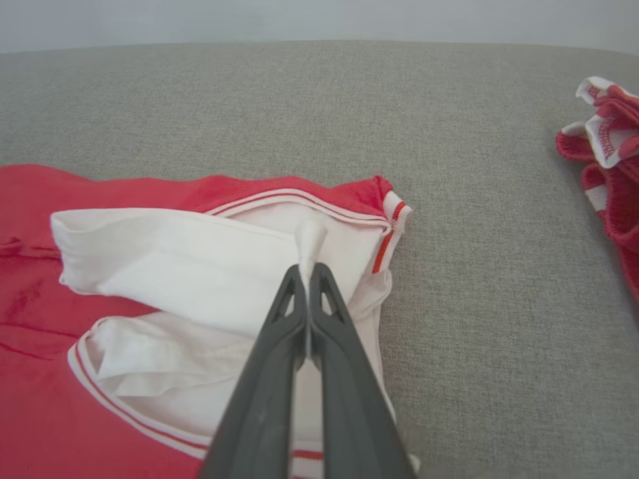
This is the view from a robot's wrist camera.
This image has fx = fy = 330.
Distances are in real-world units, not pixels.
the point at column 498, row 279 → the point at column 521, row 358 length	1.6 in
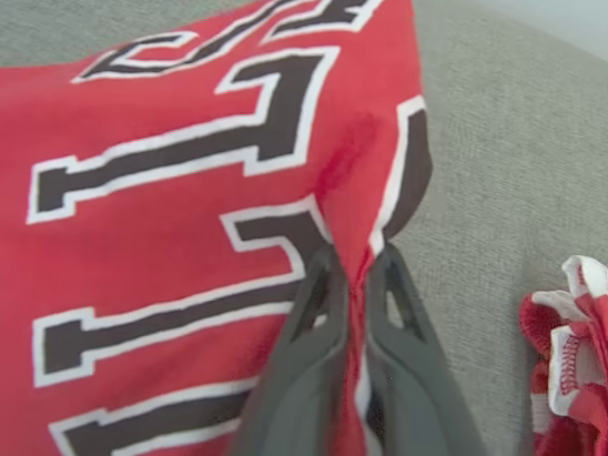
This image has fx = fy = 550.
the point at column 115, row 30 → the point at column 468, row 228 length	7.0 in
